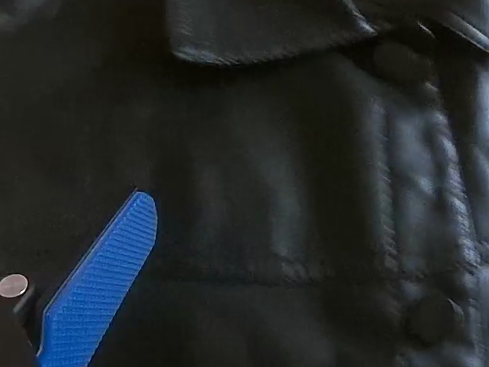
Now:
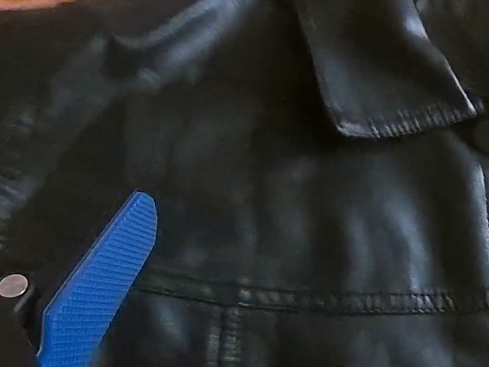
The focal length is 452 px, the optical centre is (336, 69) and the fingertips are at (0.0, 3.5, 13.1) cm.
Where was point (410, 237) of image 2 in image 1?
[280, 187]
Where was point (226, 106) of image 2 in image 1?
[76, 42]
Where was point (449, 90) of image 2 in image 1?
[337, 8]
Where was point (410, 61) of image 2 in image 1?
out of view
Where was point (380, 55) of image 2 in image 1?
out of view
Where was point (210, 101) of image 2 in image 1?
[61, 39]
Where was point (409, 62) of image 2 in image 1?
out of view
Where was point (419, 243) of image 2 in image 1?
[292, 195]
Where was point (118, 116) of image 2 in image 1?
out of view
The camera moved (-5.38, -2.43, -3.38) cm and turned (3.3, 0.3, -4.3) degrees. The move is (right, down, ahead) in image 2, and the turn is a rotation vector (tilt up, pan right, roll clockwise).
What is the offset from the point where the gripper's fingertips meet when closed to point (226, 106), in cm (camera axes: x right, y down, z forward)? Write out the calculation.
Match in image 1: (76, 42)
Lens distortion: too large to triangulate
Estimated depth ~ 18.7 cm
Right of the camera = (x - centre x) * depth / focal length = (226 - 336) * 18.7 / 452 = -4.6 cm
Down from the camera = (y - centre y) * depth / focal length = (106 - 69) * 18.7 / 452 = 1.5 cm
From the fingertips = (right, down, depth) - fingertips = (-4.6, 1.5, 18.7) - (0.0, 3.5, 13.1) = (-4.6, -2.0, 5.6) cm
Between the fingers? no
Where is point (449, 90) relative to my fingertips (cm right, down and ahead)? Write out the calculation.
Match in image 1: (337, 8)
Lens distortion: small
Without the rotation = (337, 8) rotated by (-3.3, -0.3, 4.3) degrees = (338, 34)
Parallax in x = 338 - 449 = -111 px
Pixels from centre = 338 - 336 = 2 px
Depth = (focal length * move right - pixels from centre * move ahead) / parallax = (452 * (-5.38) - 2 * (-3.38)) / (-111) = (-2431.76 - (-6.76)) / (-111) = -2425 / (-111) = 21.8 cm
Right of the camera ~ 5.6 cm
Down from the camera ~ 1.0 cm
From the fingertips = (right, down, depth) - fingertips = (5.6, 1.0, 21.8) - (0.0, 3.5, 13.1) = (5.6, -2.5, 8.7) cm
Between the fingers? no
